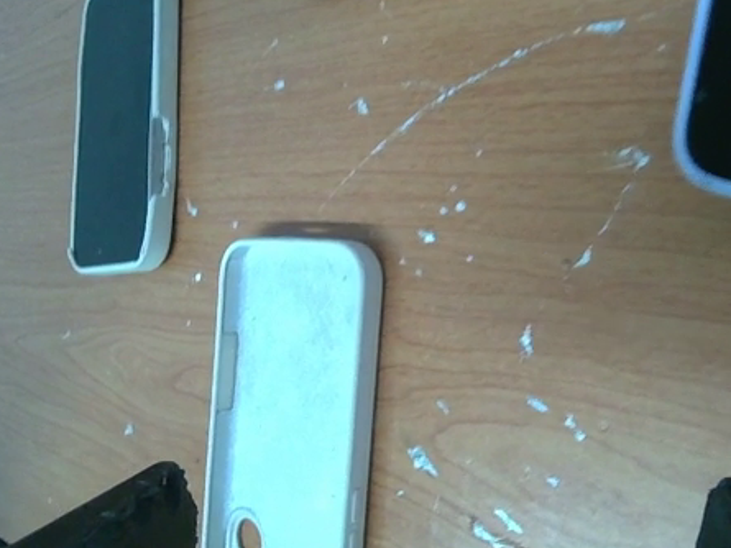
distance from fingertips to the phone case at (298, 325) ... 0.151 m
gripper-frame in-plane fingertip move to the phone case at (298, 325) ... 0.056 m left and 0.052 m down
